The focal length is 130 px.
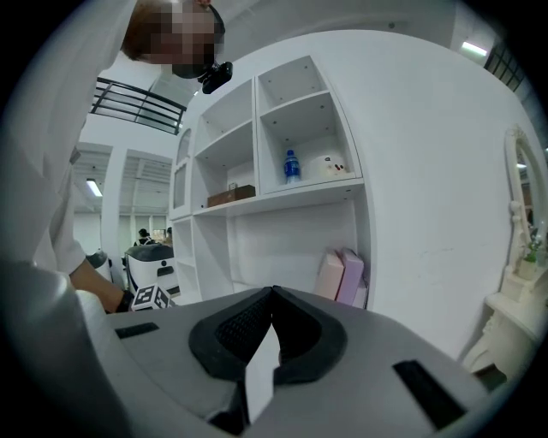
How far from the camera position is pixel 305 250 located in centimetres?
60.4

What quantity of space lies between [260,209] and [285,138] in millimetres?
359

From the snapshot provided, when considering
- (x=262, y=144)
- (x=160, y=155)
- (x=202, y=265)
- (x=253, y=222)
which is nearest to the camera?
(x=262, y=144)

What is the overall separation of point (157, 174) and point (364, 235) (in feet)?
11.825

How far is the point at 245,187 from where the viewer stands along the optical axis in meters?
0.599

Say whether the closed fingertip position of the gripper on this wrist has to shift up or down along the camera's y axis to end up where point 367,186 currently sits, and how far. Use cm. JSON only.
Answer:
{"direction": "up", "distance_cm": 13.3}

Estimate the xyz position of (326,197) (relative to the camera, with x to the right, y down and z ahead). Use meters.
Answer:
(0.183, -0.079, 0.421)

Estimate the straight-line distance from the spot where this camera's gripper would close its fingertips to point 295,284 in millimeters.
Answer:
593

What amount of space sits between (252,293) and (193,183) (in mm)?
685

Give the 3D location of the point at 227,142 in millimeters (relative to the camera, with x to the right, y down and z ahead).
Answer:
(-219, -370, 538)

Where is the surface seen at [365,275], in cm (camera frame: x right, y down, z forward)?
(25.8, 15.7, 30.2)

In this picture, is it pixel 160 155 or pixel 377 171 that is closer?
pixel 377 171

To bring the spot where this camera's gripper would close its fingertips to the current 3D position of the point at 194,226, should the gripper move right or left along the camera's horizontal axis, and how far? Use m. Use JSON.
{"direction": "left", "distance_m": 0.387}

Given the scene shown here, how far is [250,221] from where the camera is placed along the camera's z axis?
767mm

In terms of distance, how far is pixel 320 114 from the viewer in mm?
394

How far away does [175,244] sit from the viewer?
0.703 m

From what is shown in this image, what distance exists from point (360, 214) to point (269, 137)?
43.9 centimetres

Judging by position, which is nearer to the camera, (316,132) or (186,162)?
(316,132)

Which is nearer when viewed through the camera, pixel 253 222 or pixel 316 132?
pixel 316 132

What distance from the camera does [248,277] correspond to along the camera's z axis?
77.5 cm

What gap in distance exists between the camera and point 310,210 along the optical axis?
59.3cm

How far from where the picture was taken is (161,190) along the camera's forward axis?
2865 mm

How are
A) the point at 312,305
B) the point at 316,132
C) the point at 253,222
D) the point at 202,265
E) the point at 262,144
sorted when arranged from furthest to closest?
the point at 253,222 → the point at 202,265 → the point at 316,132 → the point at 262,144 → the point at 312,305

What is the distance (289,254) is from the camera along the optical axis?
643mm

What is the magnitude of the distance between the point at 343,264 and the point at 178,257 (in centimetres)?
90.3

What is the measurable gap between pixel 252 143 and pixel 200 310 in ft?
2.193

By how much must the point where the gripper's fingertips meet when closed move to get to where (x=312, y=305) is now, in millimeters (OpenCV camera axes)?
(33, 4, -31)
